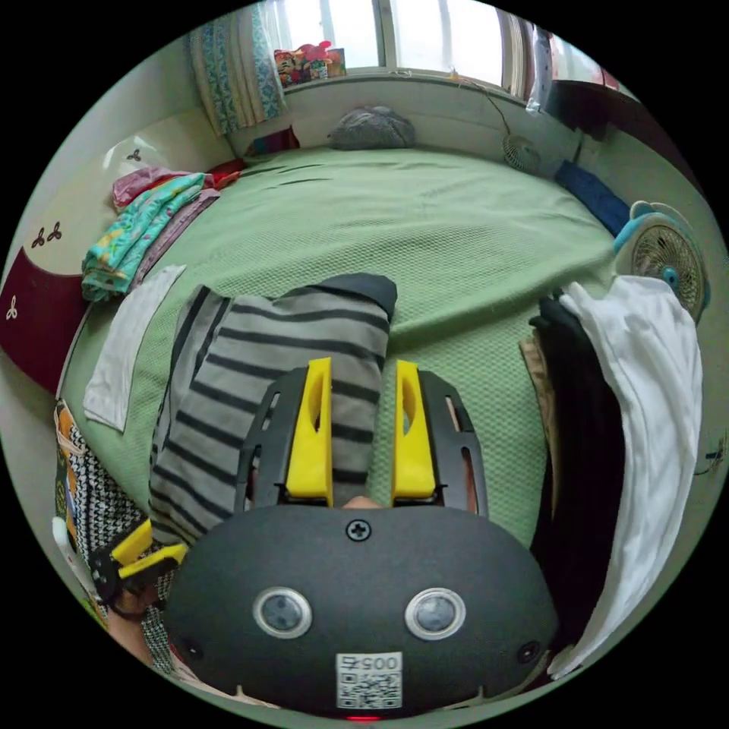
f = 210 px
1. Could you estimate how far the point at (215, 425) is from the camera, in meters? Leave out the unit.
0.150
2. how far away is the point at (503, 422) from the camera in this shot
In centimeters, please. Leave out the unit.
16.0
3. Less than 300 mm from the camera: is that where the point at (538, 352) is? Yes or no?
yes
